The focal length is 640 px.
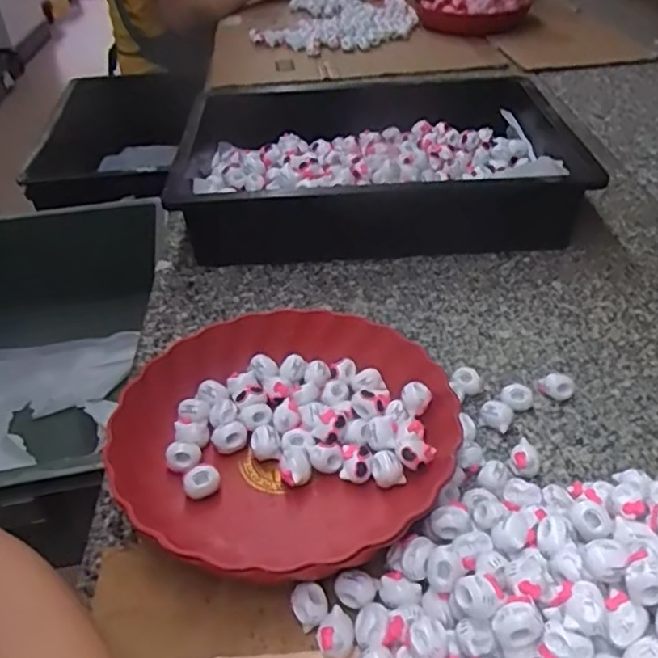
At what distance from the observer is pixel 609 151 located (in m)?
0.863

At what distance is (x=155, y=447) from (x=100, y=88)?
1.330 metres

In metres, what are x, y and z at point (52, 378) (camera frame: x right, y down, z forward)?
(-0.370, 0.067, 0.854)

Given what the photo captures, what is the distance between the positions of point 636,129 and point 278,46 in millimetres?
653

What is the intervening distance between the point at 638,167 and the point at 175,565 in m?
0.733

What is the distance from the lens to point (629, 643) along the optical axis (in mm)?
316

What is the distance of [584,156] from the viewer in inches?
25.32

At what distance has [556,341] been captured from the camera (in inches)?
22.78

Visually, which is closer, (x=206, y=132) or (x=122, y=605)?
(x=122, y=605)

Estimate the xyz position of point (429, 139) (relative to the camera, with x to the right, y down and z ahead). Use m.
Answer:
(0.117, -0.220, 0.740)

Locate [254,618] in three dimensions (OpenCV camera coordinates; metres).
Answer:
(-0.045, 0.176, 0.386)

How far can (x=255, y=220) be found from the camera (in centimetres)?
64.3

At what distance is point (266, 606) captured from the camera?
15.46 inches

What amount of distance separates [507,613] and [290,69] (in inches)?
41.05

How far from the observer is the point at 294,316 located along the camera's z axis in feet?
1.762

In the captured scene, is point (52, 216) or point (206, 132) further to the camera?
point (52, 216)

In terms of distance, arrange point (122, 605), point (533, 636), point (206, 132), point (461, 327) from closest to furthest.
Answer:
point (533, 636) < point (122, 605) < point (461, 327) < point (206, 132)

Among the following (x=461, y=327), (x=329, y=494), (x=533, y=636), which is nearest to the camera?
(x=533, y=636)

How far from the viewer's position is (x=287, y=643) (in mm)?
373

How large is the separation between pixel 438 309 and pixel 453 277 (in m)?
0.052

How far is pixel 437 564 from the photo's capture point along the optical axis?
367 mm

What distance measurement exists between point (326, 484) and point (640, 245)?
457 millimetres
